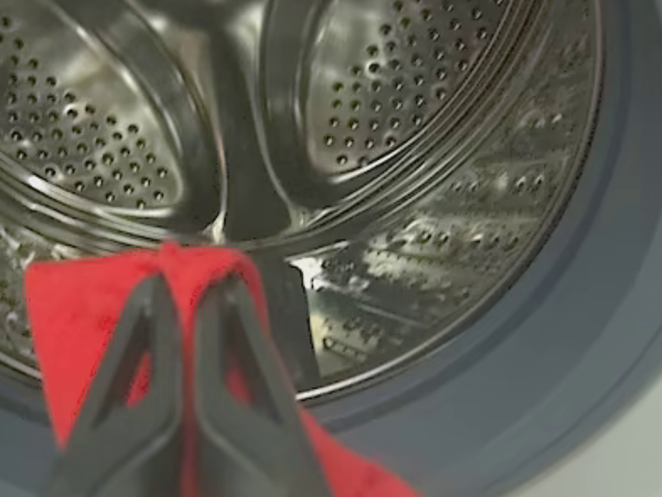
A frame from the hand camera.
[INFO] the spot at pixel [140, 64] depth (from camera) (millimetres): 624
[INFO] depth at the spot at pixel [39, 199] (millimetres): 675
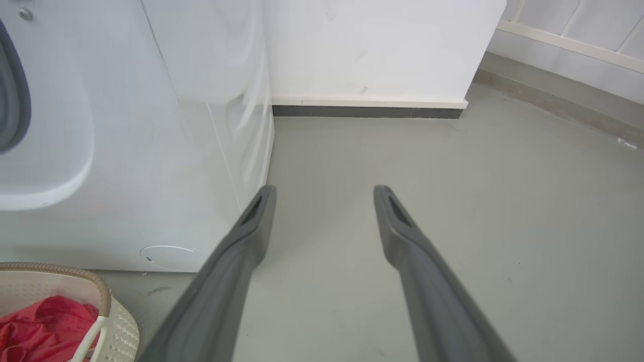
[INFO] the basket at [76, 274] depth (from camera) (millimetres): 343
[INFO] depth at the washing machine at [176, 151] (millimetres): 250
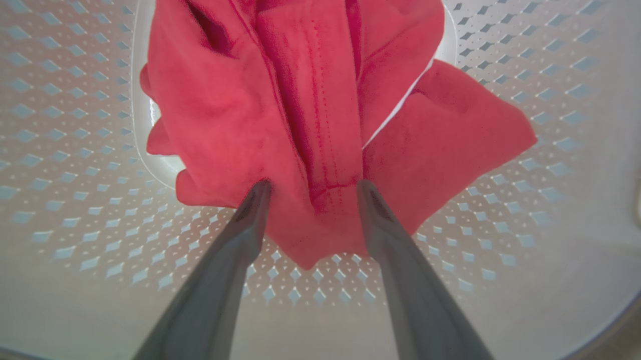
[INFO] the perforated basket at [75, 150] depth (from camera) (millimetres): 139
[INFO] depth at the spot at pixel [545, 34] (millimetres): 128
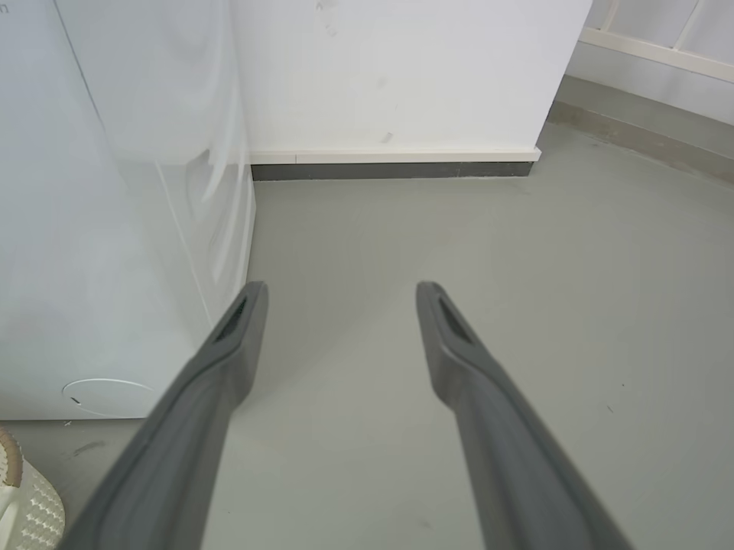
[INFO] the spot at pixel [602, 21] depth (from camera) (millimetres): 1186
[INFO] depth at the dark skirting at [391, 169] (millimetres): 913
